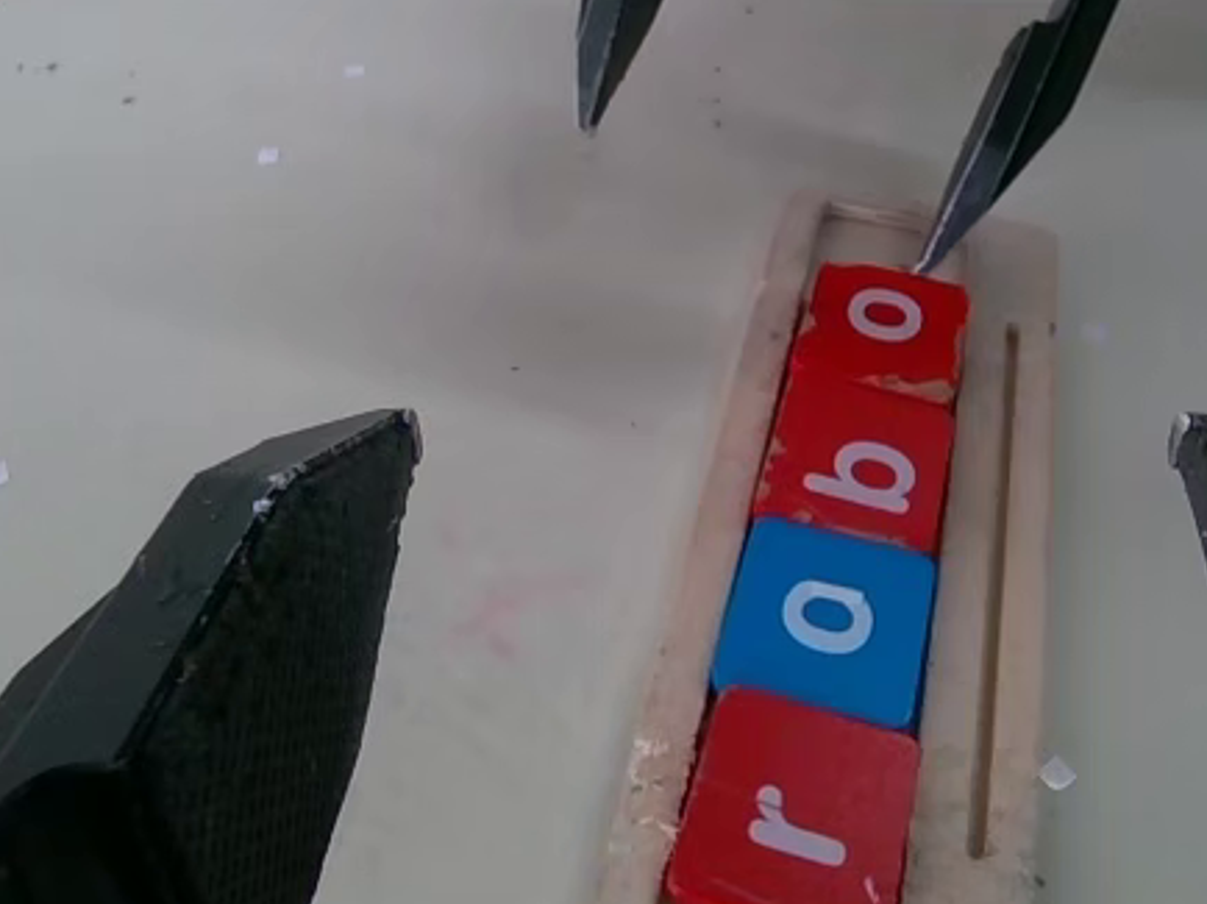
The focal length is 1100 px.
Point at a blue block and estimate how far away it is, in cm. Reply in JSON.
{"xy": [830, 610], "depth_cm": 17.5}
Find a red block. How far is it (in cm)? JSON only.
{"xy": [794, 833], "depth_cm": 15.4}
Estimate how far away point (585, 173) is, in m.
0.25
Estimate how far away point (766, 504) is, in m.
0.19
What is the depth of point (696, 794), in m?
0.16
